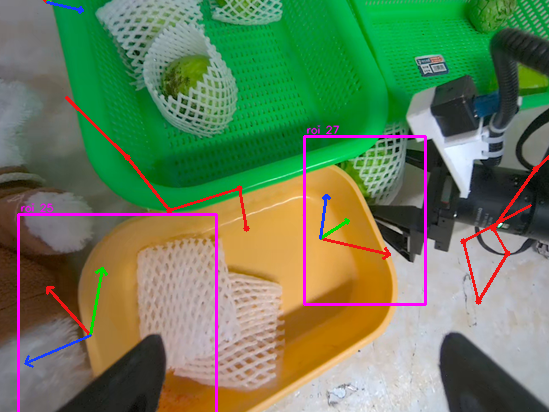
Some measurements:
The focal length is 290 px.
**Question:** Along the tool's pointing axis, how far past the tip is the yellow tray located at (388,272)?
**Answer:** 14.4 cm ahead.

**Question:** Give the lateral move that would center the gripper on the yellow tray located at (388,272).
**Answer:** My estimate is 8.1 cm right.

